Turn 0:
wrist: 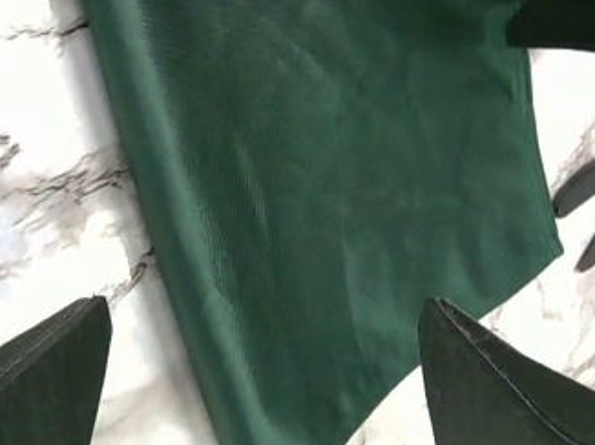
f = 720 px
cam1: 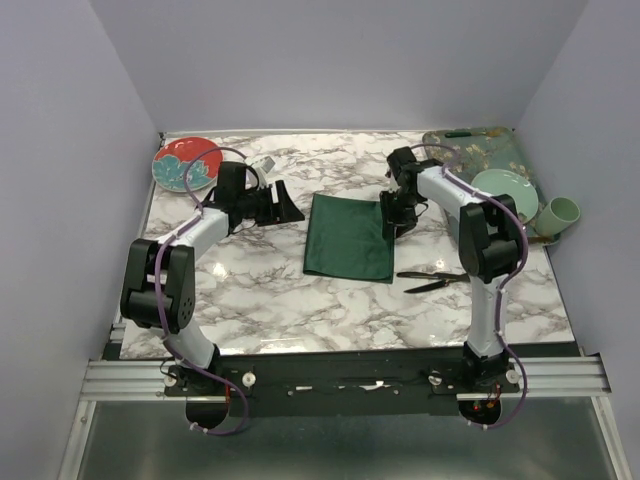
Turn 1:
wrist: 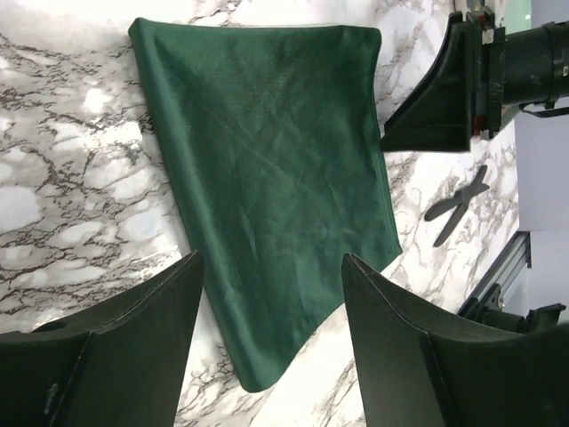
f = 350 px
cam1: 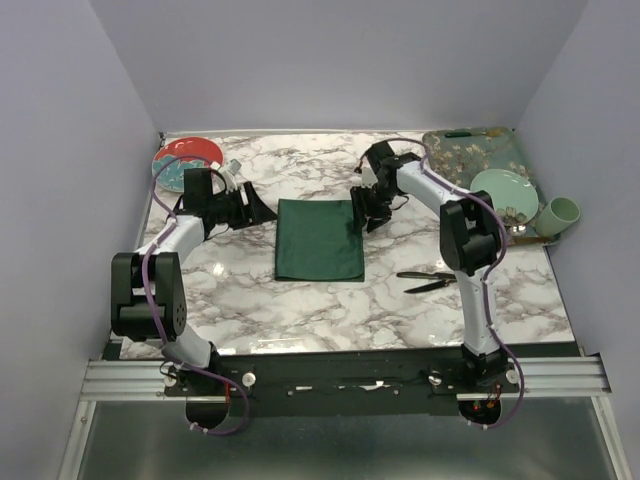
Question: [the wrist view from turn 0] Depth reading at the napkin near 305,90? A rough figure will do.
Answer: About 28 cm from the camera.

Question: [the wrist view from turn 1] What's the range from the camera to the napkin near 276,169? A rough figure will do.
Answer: Roughly 28 cm.

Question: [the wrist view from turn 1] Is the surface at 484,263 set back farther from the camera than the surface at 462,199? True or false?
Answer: True

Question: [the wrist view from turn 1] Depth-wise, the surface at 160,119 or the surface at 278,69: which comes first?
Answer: Going with the surface at 160,119.

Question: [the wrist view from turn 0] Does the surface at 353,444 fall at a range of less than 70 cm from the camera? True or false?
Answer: True

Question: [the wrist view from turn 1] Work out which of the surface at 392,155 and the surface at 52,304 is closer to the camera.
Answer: The surface at 52,304.

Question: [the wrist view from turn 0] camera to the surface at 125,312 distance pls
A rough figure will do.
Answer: The camera is 24 cm from the surface at 125,312.

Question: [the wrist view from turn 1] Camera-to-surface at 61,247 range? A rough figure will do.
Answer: Roughly 18 cm from the viewpoint.

